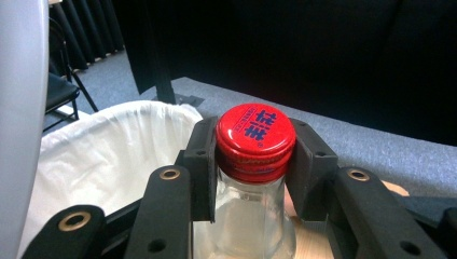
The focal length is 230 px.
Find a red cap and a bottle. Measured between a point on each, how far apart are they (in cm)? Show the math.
Red cap: at (254, 127), depth ≈ 9.3 cm
Bottle: at (243, 173), depth ≈ 8.7 cm
Gap across the image ≈ 1.8 cm
Depth gap = 9.3 - 8.7 = 0.6 cm
Total distance = √(gap across the image² + depth gap²) = √(1.8² + 0.6²) = 1.9 cm
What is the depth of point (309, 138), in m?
0.090
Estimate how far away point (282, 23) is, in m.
1.133
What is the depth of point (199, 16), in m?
1.295
